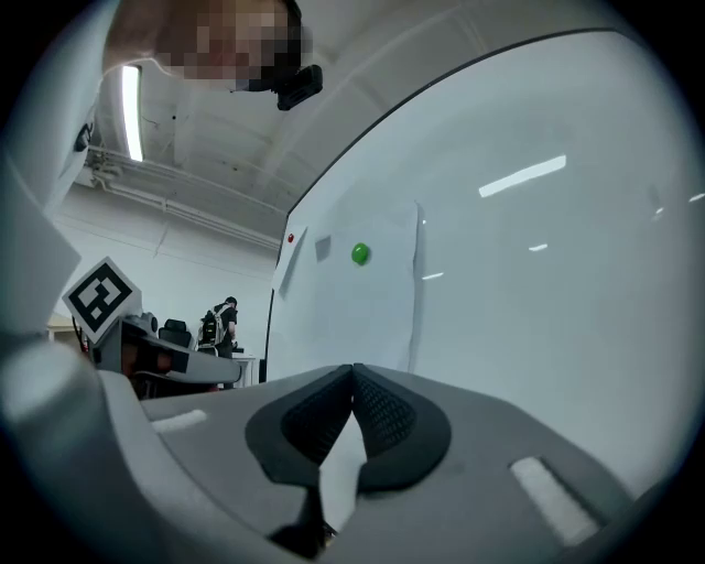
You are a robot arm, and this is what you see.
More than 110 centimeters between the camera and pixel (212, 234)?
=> yes
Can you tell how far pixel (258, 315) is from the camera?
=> 289.1 centimeters
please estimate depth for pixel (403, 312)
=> 17.1 centimeters
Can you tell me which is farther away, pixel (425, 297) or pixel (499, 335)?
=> pixel (425, 297)
